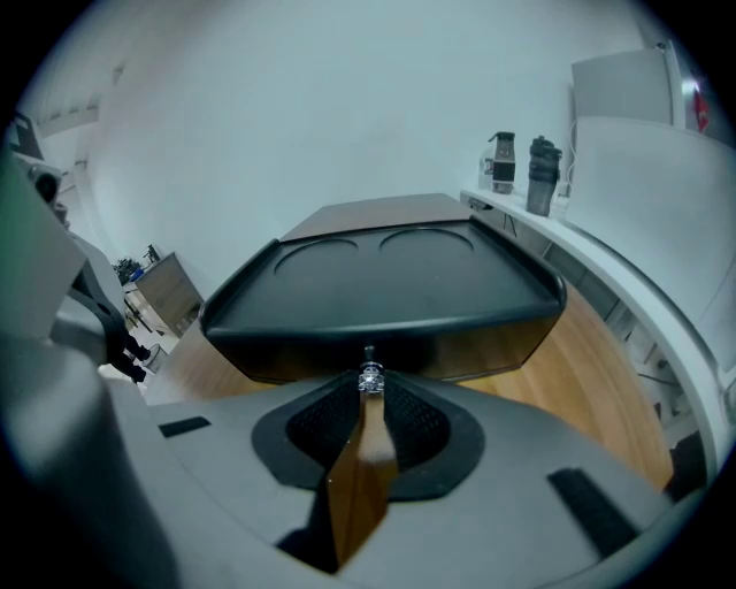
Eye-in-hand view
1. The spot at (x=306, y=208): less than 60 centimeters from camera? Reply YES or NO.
NO
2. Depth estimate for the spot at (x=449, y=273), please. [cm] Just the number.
11.1
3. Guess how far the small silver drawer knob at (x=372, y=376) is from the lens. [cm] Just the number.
10.5
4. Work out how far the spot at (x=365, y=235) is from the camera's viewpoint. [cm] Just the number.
17.9
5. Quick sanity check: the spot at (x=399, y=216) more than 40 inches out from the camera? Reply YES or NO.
NO
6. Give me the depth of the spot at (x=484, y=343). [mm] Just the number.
91
